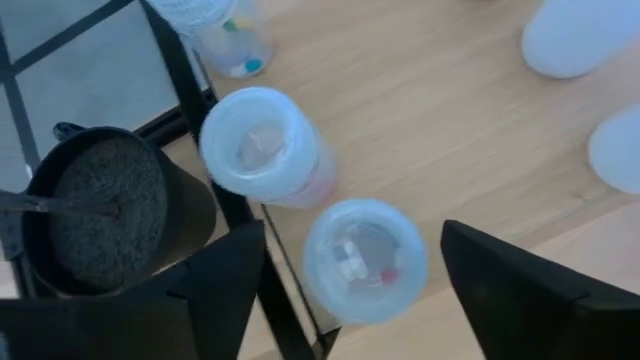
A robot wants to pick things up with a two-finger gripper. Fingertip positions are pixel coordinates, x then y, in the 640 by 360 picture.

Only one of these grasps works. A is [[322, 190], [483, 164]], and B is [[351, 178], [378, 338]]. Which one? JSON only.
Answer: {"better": "B", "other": "slips"}

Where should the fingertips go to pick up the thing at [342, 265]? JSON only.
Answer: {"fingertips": [[288, 261], [451, 248]]}

